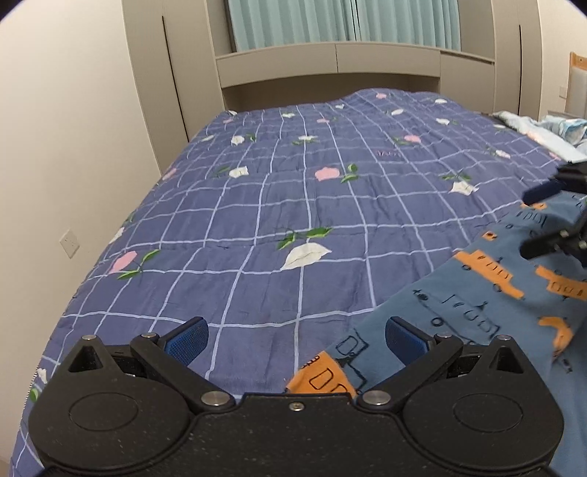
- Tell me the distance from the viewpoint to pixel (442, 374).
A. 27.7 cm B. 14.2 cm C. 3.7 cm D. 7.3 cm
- D
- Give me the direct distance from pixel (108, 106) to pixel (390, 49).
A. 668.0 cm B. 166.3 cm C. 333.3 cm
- B
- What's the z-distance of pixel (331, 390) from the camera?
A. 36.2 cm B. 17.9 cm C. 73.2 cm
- B
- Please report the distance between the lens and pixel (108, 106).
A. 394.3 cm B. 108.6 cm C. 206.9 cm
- B
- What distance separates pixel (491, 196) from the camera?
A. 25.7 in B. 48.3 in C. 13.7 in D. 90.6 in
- C
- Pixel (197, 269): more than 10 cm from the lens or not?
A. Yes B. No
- A
